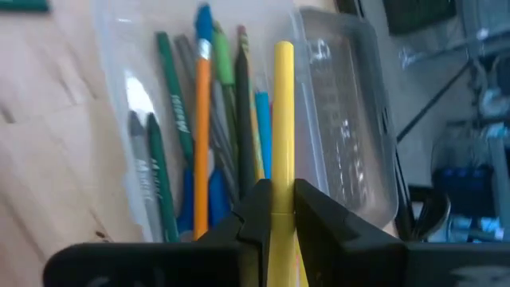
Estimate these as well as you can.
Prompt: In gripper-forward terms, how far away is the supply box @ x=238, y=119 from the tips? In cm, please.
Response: About 7.5 cm

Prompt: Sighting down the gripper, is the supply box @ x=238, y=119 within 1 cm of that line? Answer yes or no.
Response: No

